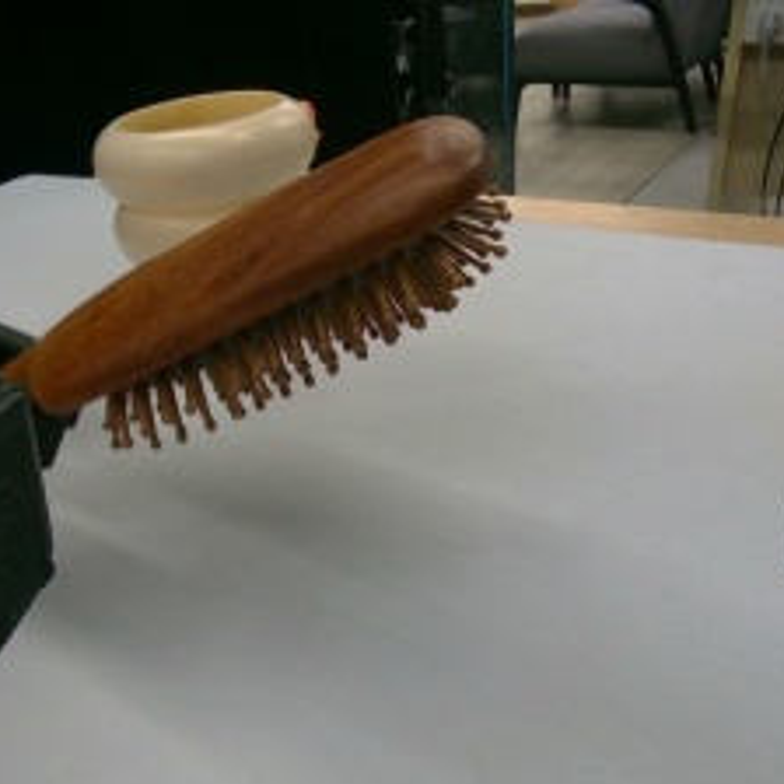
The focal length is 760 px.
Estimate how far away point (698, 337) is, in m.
0.326
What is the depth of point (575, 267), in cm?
40.4
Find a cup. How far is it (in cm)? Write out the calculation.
Position in the image: (204, 159)
Edges: (112, 199), (306, 102)
Apparent span = sqrt((306 - 112)**2 + (199 - 102)**2) = 217 px
Real span ~ 9.9 cm
Depth = focal length * real span / apparent span = 760 * 9.9 / 217 = 34.7 cm
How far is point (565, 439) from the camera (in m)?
0.275
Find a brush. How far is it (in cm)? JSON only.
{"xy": [292, 264], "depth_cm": 16.3}
